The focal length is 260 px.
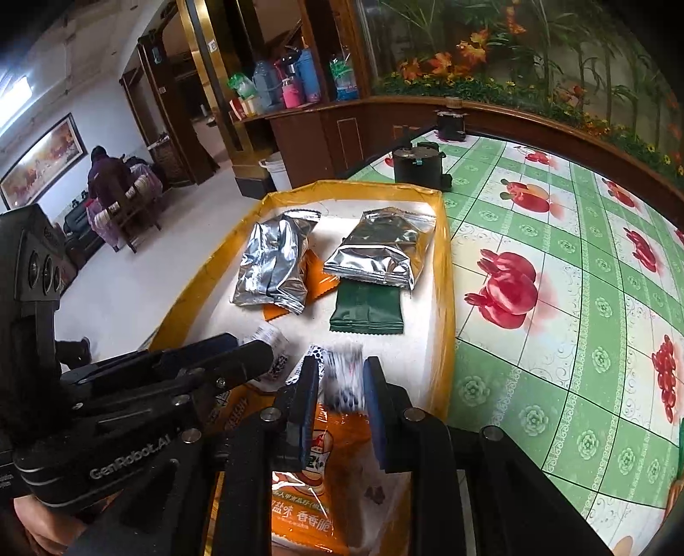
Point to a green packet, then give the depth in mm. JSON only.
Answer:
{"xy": [368, 308], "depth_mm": 189}

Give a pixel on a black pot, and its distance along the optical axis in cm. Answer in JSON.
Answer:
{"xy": [417, 164], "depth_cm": 24.7}

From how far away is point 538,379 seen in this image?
0.131m

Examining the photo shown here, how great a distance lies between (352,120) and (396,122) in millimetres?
231

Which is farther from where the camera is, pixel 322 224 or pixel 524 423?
pixel 322 224

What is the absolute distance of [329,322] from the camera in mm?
189

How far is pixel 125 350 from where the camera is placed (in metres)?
1.277

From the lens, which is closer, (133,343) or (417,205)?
(417,205)

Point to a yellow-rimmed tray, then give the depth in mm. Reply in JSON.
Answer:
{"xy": [447, 273], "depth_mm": 152}

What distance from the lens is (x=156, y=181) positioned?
2.326m

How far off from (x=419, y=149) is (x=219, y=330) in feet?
0.928

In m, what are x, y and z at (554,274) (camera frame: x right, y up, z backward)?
(0.198, 0.019, -0.179)

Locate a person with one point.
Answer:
(107,179)

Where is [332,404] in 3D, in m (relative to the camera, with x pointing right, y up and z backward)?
(-0.002, -0.054, -0.122)

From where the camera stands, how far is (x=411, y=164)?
24.9cm

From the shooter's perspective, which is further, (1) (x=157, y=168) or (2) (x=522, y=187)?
(1) (x=157, y=168)

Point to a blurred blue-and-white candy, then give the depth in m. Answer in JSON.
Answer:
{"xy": [344, 381], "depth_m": 0.124}

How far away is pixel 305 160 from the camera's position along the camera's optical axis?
4.653ft

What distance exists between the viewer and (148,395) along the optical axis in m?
0.072

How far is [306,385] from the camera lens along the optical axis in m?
0.097

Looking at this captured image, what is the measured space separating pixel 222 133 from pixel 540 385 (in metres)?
2.398

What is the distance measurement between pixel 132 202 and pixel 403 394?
299.6 cm
